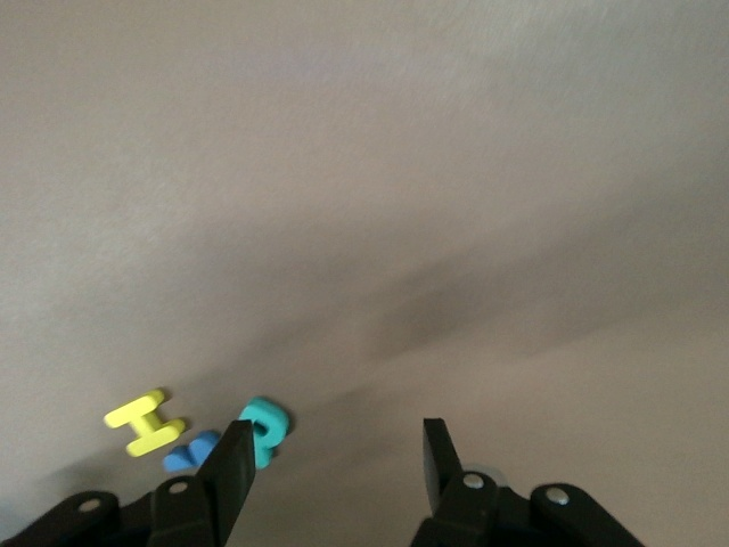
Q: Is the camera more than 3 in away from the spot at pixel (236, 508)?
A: Yes.
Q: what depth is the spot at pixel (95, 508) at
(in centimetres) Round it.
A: 10 cm.
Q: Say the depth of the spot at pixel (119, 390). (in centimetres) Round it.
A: 24 cm.
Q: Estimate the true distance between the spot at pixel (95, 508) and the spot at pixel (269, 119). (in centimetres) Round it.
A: 15 cm.
